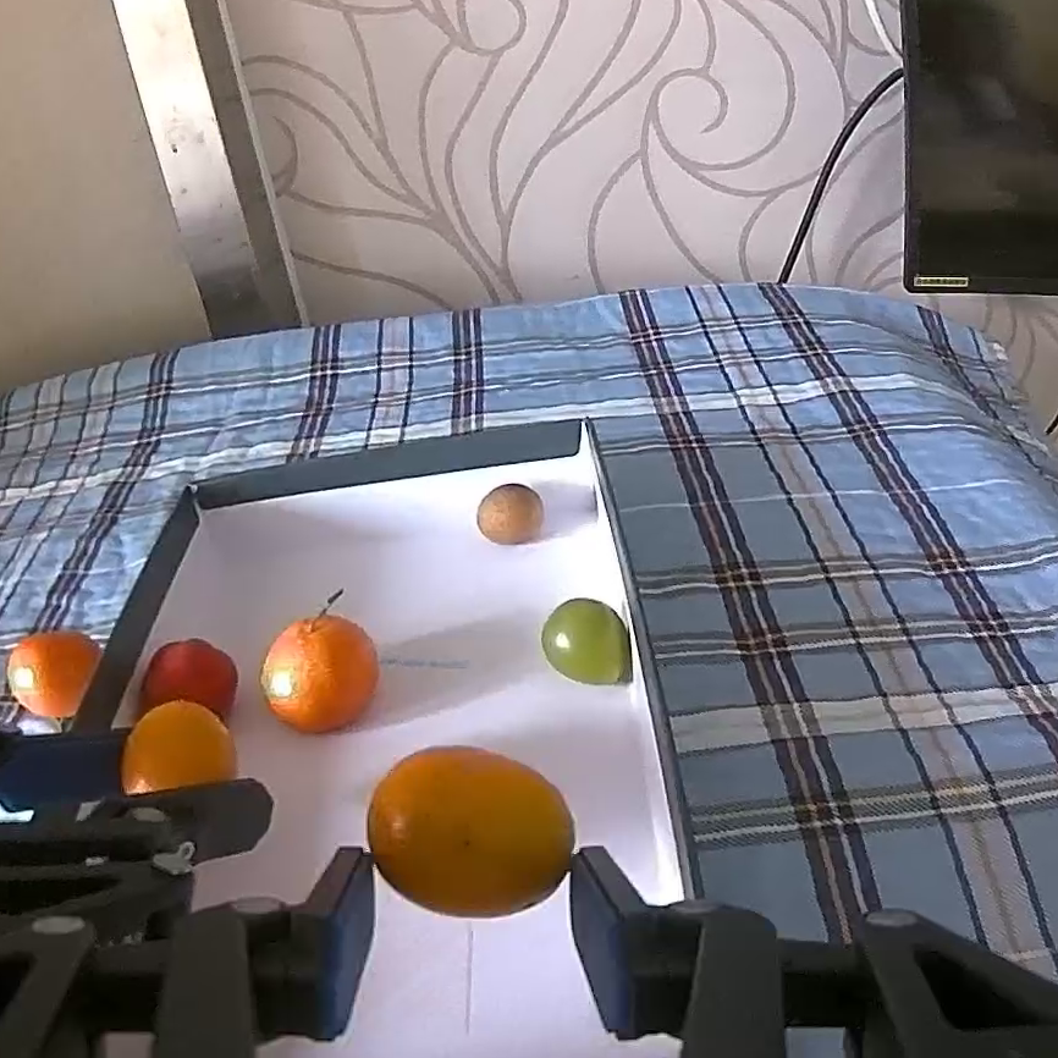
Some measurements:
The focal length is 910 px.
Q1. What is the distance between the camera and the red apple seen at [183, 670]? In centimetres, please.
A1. 29.1

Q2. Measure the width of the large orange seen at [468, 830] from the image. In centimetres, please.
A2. 3.4

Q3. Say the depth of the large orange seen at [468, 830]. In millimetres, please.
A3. 142

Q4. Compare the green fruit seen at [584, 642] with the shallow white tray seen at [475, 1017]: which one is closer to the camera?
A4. shallow white tray

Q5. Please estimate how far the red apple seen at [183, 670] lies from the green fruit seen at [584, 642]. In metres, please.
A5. 0.131

